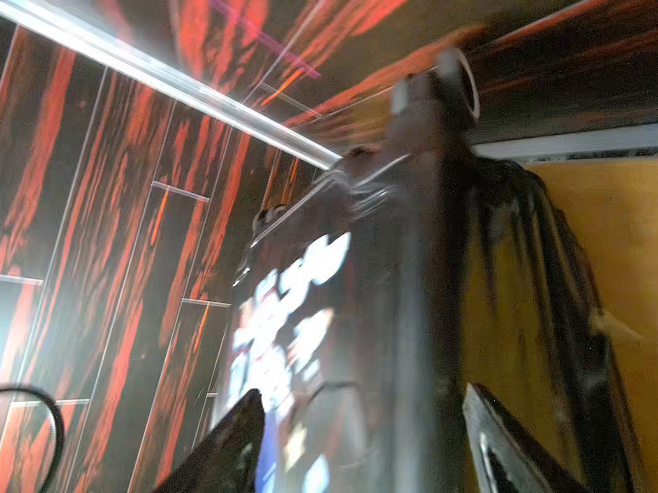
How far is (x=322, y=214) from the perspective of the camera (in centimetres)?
22.9

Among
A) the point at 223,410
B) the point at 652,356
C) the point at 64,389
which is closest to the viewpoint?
the point at 652,356

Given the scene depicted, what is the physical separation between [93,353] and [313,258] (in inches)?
26.09

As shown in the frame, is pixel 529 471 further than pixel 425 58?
No

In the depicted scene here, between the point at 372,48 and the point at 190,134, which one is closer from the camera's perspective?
the point at 372,48

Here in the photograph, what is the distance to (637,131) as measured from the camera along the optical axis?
0.23m

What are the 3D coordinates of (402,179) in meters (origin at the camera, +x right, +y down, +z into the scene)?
(0.042, -0.035, 0.150)

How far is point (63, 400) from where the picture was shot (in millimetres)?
624

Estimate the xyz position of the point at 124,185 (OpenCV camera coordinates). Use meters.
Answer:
(-0.413, -0.117, 0.605)

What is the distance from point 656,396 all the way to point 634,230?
123 mm

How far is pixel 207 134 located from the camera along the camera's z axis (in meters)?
0.65

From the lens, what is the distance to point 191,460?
2.84 inches

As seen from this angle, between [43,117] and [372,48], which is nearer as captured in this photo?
[372,48]

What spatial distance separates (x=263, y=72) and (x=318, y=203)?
0.29 metres

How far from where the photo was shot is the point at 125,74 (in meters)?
0.57

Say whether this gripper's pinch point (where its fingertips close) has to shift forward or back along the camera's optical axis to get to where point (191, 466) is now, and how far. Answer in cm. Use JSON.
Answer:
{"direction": "back", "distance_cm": 2.4}

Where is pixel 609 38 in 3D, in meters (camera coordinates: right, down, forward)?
(0.190, -0.132, 0.169)

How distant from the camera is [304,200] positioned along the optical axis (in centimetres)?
28.0

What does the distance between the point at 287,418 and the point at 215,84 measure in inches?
22.70

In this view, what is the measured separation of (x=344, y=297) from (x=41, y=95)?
68.3 cm

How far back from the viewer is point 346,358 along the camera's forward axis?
0.515 feet

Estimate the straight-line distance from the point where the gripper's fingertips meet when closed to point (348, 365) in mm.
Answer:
60

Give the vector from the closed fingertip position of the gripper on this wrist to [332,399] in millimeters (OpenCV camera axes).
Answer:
(-7, 32, 65)

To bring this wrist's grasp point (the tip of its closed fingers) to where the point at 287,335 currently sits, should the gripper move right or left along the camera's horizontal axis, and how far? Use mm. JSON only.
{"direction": "left", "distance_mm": 42}

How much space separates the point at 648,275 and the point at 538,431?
18.2 cm

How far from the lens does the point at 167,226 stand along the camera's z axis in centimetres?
65.0

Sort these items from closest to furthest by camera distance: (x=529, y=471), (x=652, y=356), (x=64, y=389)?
(x=529, y=471), (x=652, y=356), (x=64, y=389)
